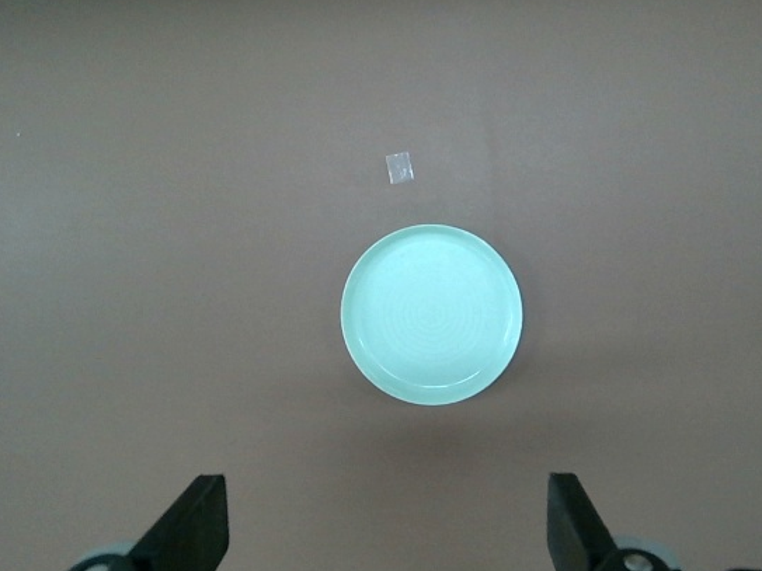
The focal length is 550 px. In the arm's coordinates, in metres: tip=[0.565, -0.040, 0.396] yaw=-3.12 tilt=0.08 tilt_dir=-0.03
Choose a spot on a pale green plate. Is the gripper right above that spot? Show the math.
Pale green plate: pixel (432, 314)
Spot straight below the gripper: (446, 307)
Error right in the image ≈ -0.013 m
Error up in the image ≈ -0.008 m
Image right, in the arm's axes = (cos(yaw), sin(yaw)) = (cos(-3.12), sin(-3.12)) = (-1.000, -0.022)
Image up, in the arm's axes = (-sin(yaw), cos(yaw)) = (0.022, -1.000)
Move = error right × image right + error up × image up = -0.013 × (-1.000, -0.022) + (-0.008) × (0.022, -1.000) = (0.013, 0.008) m
Goal = tip + move = (0.565, -0.040) + (0.013, 0.008) = (0.578, -0.032) m
Length of the move = √(0.013² + 0.008²) = 0.015 m
Lined up (within 0.02 m)? 0.015 < 0.02, so yes
